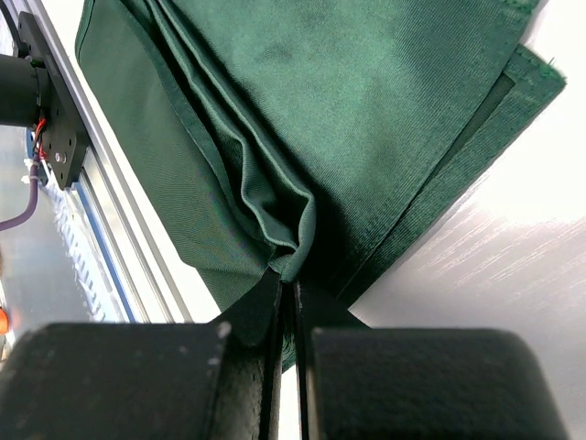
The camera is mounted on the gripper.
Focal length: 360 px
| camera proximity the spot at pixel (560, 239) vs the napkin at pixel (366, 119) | The spot at pixel (560, 239). |
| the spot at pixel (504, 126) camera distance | 9.7 centimetres. |
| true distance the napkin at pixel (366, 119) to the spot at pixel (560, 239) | 6.7 centimetres. |
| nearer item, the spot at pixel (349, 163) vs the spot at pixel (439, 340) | The spot at pixel (439, 340). |
